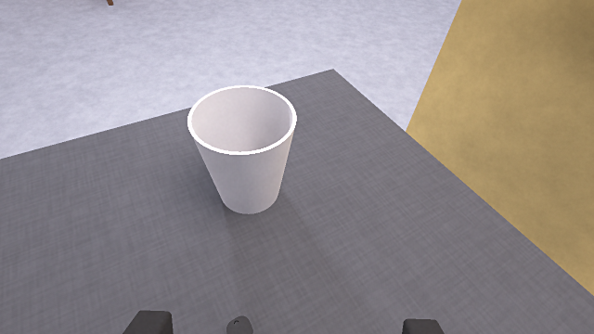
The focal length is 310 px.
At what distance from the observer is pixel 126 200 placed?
316mm

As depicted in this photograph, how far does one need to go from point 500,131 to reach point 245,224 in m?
0.542

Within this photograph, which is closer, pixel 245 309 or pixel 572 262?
pixel 245 309

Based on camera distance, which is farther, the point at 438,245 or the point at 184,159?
the point at 184,159

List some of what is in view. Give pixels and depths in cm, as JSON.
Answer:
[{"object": "cup", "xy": [243, 131], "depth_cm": 31.7}]

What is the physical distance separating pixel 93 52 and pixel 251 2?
1.130 metres

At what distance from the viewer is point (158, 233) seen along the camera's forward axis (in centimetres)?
29.4

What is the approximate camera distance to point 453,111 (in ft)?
2.195

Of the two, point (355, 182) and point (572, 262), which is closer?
point (355, 182)

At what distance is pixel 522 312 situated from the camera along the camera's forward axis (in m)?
0.265

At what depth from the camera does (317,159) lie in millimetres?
370

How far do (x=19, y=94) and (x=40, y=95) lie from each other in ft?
0.309

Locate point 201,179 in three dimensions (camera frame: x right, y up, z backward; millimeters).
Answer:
(-105, -14, -340)

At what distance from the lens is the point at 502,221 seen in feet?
1.070

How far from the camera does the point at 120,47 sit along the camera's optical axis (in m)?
1.731

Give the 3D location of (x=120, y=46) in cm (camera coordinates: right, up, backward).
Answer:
(-99.5, 67.7, -173.7)

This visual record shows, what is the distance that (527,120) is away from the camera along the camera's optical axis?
544 mm

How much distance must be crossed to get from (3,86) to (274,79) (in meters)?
1.267
